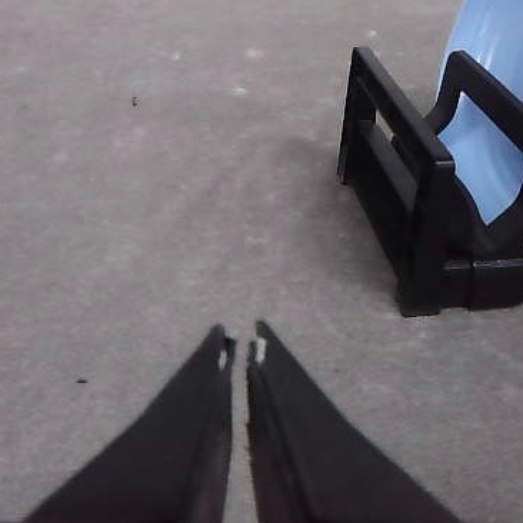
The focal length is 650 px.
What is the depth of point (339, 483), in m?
0.07
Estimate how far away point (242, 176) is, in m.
0.38
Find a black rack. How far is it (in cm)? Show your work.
Pixel: (455, 260)
Endpoints: (498, 80), (517, 303)
Size in pixels = √((517 - 498)² + (303 - 80)²) = 224 px
Actual size ≈ 10.2 cm
Distance from the camera = focal length · actual size / size in pixels = 650 · 10.2 / 224 = 29.6 cm
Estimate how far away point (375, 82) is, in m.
0.32
